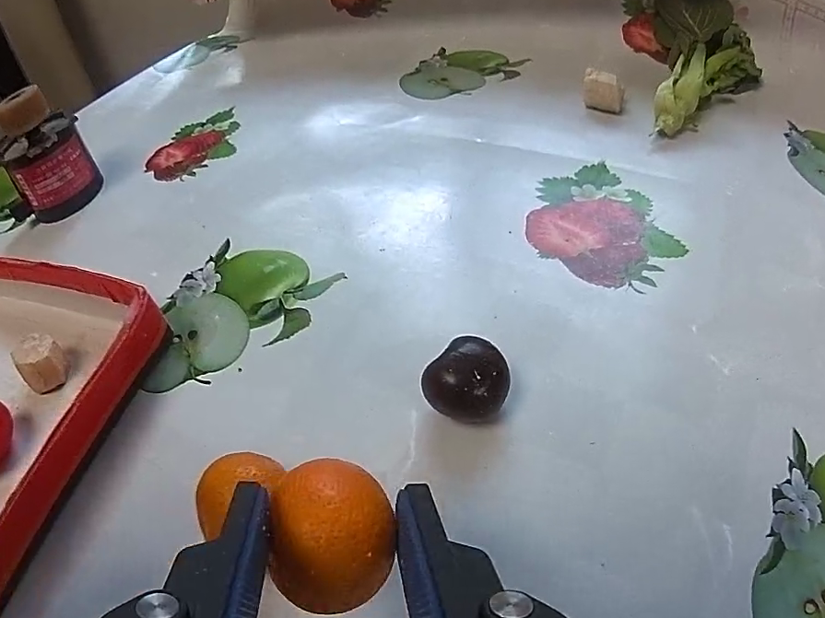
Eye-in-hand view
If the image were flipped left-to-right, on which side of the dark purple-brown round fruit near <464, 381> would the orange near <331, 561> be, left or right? Right
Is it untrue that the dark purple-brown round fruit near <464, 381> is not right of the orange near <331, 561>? Yes
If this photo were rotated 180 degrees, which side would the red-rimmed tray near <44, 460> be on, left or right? Right
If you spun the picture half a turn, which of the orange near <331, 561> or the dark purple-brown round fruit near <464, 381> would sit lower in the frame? The dark purple-brown round fruit
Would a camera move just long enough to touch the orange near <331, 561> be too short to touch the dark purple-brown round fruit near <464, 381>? Yes
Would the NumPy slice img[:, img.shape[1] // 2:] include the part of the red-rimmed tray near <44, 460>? No
